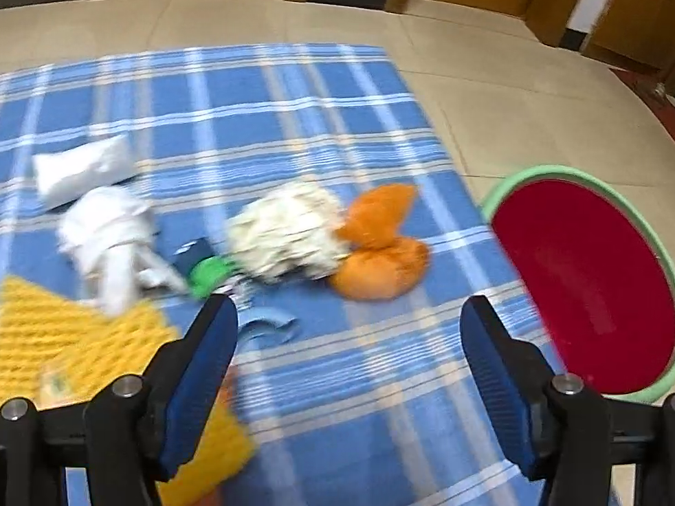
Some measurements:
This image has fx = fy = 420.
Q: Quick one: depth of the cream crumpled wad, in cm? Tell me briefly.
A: Approximately 21.1 cm.
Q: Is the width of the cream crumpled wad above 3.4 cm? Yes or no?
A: Yes.
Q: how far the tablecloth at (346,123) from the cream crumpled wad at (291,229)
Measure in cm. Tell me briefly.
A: 15.3 cm or so.
